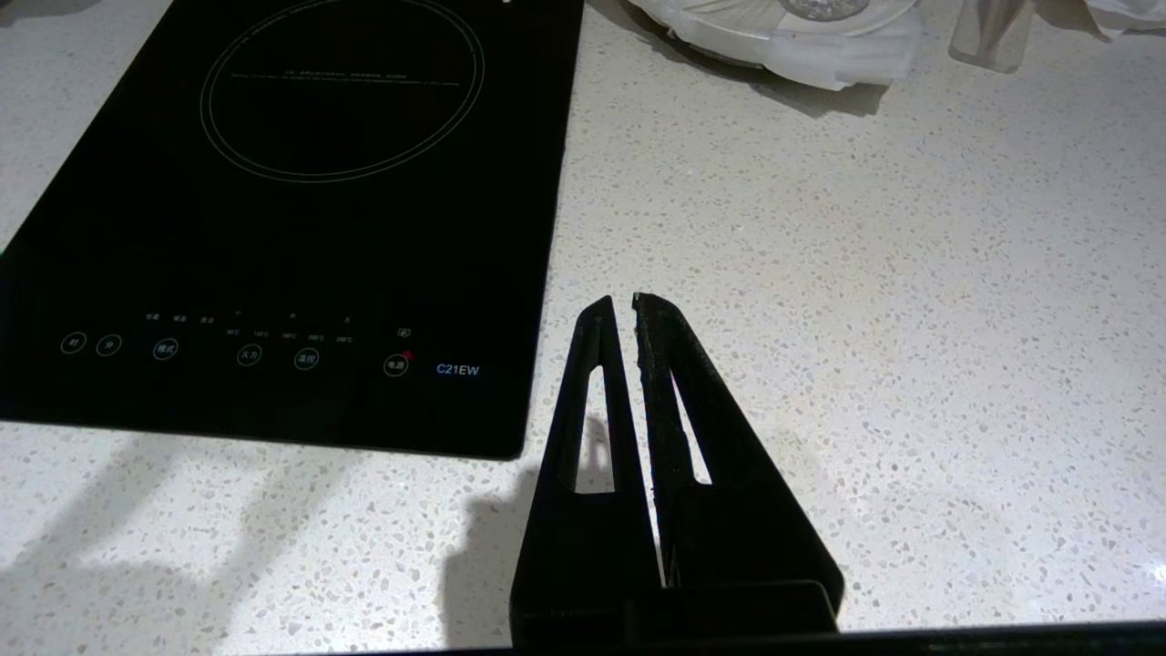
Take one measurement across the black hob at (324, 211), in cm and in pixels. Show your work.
Physical size ≈ 30.8 cm
Edges: (46, 191), (551, 229)
Size in pixels = sqrt((551 - 46)^2 + (229 - 191)^2) = 506 px
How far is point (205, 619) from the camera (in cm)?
24.6
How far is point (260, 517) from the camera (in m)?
0.27
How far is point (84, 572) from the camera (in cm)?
25.5
